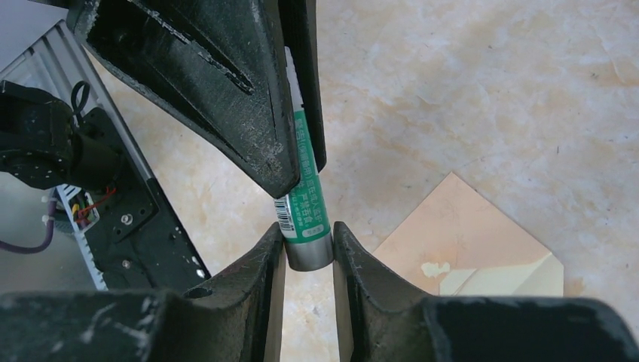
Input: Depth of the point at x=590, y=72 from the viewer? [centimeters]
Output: 32 cm
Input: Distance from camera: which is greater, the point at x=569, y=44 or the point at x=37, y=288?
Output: the point at x=37, y=288
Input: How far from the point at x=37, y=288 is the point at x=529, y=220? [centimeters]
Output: 58 cm
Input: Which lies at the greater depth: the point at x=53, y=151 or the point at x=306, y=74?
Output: the point at x=53, y=151
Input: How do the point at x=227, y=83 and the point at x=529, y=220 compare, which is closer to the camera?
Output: the point at x=227, y=83
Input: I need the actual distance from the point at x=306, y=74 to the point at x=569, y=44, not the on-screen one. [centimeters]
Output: 35 cm
